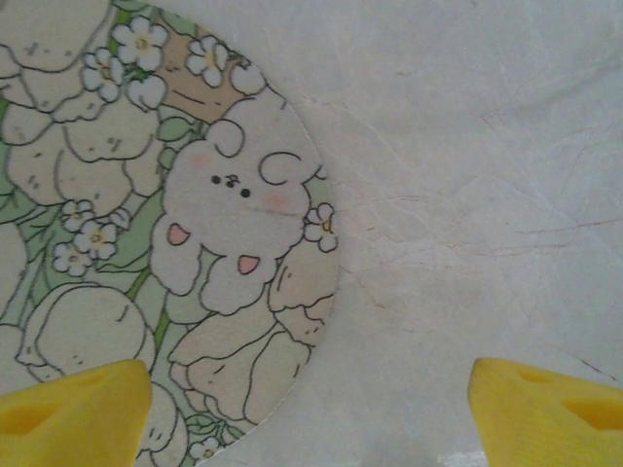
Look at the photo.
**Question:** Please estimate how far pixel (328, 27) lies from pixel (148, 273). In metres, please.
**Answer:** 0.109

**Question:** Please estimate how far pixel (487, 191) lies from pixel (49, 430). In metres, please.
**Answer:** 0.146

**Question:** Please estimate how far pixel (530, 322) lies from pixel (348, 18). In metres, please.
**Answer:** 0.134

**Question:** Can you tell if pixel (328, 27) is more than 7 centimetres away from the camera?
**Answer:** yes

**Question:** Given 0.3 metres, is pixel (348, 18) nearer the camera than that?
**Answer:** yes

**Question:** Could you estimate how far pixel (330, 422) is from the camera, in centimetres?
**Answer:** 14.8

